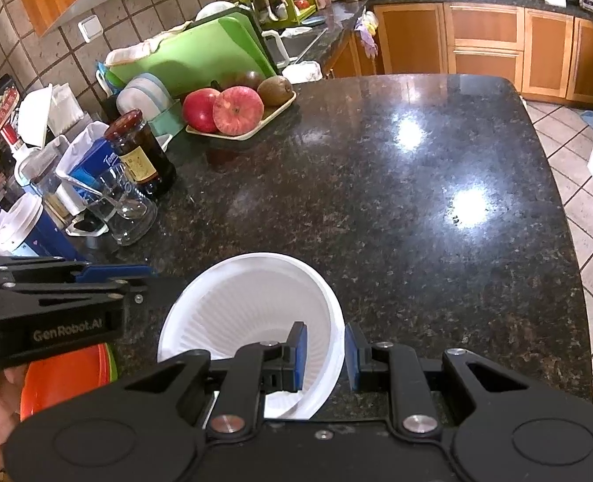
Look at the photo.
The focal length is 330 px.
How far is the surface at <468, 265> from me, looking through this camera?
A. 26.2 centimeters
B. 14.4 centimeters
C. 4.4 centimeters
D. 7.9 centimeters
A
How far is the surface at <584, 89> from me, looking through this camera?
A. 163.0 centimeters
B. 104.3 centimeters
A
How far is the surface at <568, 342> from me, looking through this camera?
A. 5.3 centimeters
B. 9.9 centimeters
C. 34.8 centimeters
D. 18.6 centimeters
D
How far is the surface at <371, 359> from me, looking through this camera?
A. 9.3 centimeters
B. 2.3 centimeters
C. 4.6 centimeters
A
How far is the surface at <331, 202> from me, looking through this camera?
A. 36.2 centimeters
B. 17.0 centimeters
A
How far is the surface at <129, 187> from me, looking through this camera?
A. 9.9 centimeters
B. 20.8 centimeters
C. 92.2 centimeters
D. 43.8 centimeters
D
